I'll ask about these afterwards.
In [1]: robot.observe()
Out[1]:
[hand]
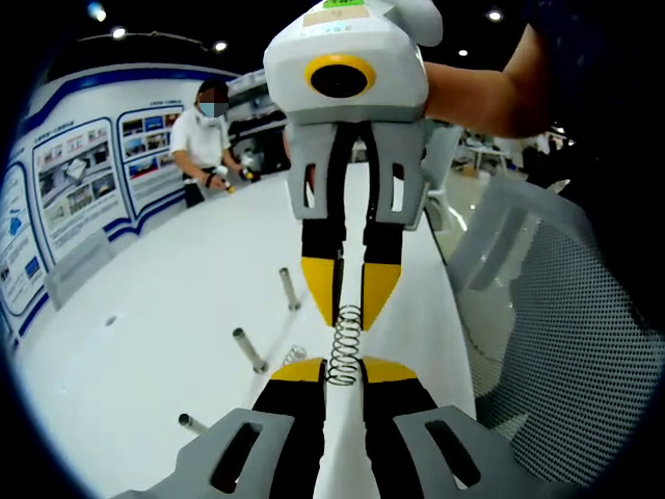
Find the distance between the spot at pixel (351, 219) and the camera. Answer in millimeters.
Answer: ~520mm
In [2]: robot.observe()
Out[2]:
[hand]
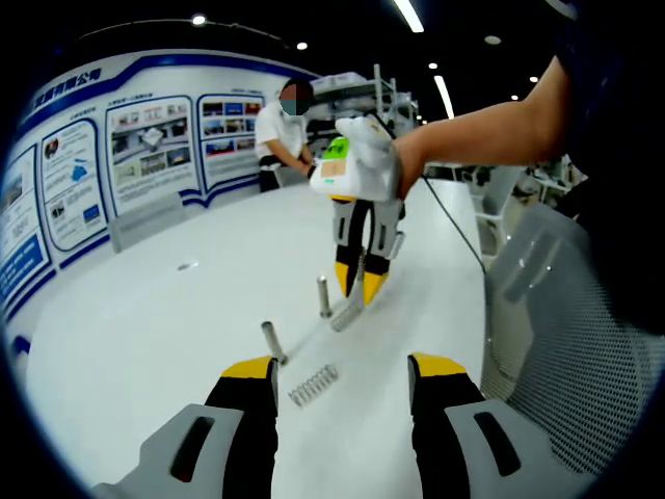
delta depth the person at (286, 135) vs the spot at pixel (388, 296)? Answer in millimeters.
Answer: ~1032mm
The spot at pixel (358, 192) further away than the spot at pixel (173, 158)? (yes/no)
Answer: No
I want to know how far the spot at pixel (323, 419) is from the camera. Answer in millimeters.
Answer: ~156mm
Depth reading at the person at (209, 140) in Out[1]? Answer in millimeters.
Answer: ~1124mm
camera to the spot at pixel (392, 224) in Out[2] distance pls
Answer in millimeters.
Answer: ~221mm
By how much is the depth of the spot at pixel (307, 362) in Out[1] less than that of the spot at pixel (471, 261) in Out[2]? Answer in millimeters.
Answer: 285mm
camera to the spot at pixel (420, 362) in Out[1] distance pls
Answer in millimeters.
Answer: ~185mm
